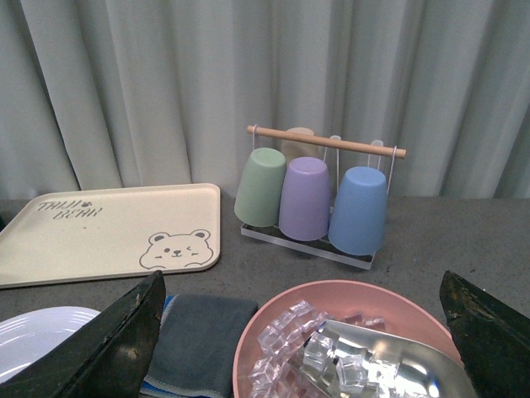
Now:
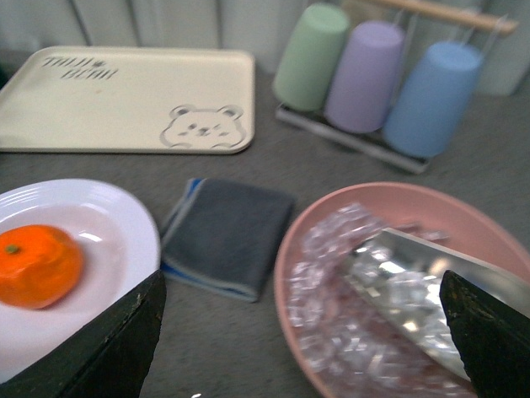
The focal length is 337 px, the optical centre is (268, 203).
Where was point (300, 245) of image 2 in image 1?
[258, 344]
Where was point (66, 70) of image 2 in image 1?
[58, 212]
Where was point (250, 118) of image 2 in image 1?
[216, 238]
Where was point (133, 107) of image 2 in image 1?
[115, 238]
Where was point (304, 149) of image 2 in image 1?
[266, 260]
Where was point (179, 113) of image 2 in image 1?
[155, 239]
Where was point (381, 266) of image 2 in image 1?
[329, 354]
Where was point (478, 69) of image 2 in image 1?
[385, 184]
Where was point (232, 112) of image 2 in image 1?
[202, 234]
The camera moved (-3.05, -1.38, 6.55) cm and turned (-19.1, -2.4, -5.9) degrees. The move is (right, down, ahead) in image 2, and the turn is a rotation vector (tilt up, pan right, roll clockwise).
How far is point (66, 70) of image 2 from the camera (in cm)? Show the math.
Same point in image 1: (58, 212)
Lens distortion: small
Corrected for the turn = (58, 212) rotated by (19.1, 2.4, 5.9) degrees = (72, 75)
Shift in x = 72 - 66 = 6 px, too small to triangulate
Depth by eye: about 56.8 cm
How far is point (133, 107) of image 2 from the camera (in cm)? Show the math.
Same point in image 1: (115, 238)
Lens distortion: small
Corrected for the turn = (115, 238) rotated by (19.1, 2.4, 5.9) degrees = (131, 109)
Shift in x = 131 - 133 = -2 px, too small to triangulate
Depth by eye: about 51.1 cm
